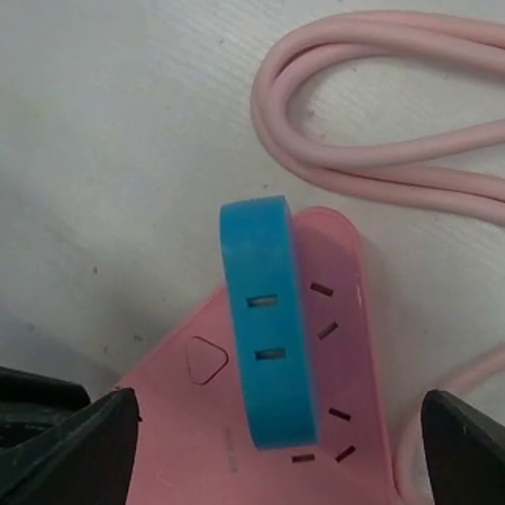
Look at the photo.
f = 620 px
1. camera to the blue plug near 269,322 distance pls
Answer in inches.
5.6 in or so.
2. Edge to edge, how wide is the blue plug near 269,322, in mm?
My estimate is 17 mm.
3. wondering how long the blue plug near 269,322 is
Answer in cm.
Estimated 6.0 cm.
